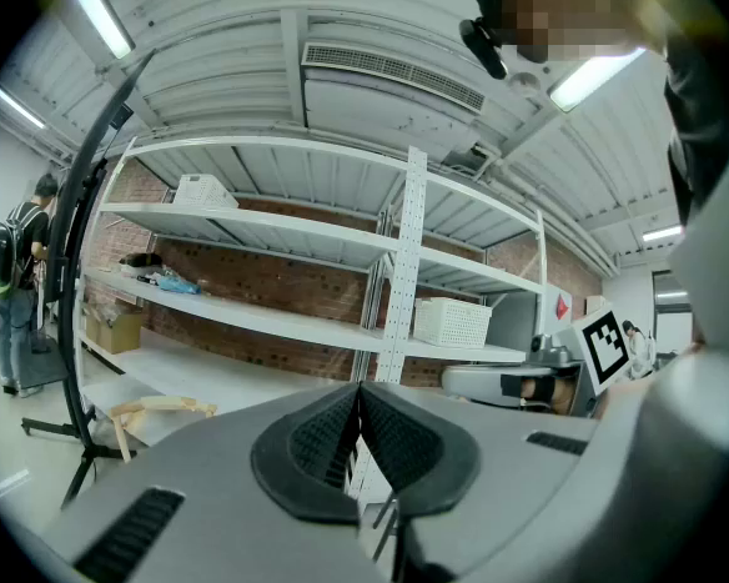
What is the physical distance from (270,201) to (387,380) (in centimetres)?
145.4

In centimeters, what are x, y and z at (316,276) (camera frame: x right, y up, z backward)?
(-35.0, 11.1, -134.2)

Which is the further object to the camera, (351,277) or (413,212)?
(351,277)

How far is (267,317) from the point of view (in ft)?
2.238

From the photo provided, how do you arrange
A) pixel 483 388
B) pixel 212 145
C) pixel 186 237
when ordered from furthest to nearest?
pixel 186 237 → pixel 212 145 → pixel 483 388

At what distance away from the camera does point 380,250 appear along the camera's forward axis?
87.2 centimetres

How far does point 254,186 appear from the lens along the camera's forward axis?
3.663 feet

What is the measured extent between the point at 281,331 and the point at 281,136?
1667 mm

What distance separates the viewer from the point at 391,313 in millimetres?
730

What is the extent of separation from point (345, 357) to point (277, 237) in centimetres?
93.5

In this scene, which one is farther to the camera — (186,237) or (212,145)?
(186,237)

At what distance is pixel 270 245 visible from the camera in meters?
1.160

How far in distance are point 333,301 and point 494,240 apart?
1.361 metres

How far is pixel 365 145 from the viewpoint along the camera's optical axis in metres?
1.300

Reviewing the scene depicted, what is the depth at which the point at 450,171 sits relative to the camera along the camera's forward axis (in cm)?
142.1

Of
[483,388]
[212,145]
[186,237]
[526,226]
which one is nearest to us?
[483,388]

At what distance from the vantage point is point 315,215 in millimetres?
1336

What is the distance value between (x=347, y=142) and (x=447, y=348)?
163.1cm

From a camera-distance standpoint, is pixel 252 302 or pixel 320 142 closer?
pixel 320 142

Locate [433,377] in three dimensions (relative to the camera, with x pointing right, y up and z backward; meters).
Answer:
(0.581, -0.717, -1.438)

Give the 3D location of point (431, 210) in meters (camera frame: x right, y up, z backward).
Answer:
(0.441, 0.536, -1.154)

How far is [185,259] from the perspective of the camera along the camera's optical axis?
3.763 feet

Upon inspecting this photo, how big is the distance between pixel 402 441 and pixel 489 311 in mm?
983
